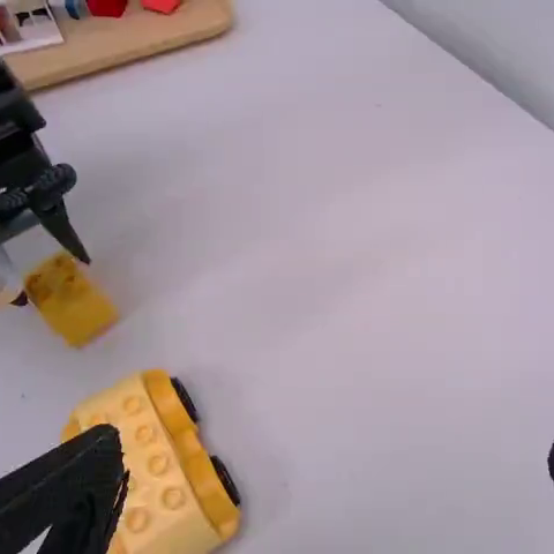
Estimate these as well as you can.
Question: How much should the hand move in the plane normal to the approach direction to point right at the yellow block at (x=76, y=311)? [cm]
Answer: Left: 15.2 cm, down: 5.6 cm

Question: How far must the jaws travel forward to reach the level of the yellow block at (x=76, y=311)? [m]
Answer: Approximately 0.156 m

